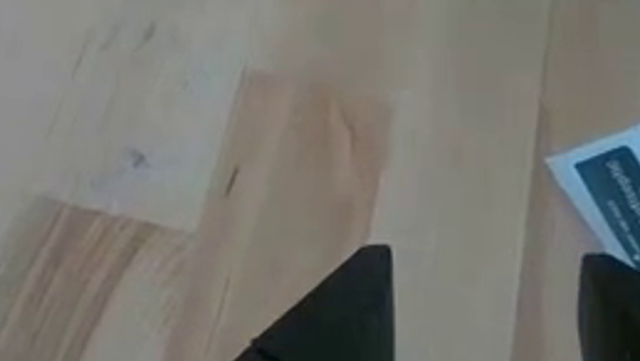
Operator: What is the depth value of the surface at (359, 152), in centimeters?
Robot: It's 22.3 centimeters away.
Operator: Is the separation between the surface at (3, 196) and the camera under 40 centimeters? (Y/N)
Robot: Y
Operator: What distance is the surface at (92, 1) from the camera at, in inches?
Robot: The depth is 8.9 inches.
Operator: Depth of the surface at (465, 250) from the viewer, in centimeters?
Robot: 21.8 centimeters from the camera.
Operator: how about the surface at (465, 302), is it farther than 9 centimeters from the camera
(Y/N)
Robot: Y
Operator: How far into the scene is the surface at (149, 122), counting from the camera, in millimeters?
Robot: Its depth is about 217 millimeters.
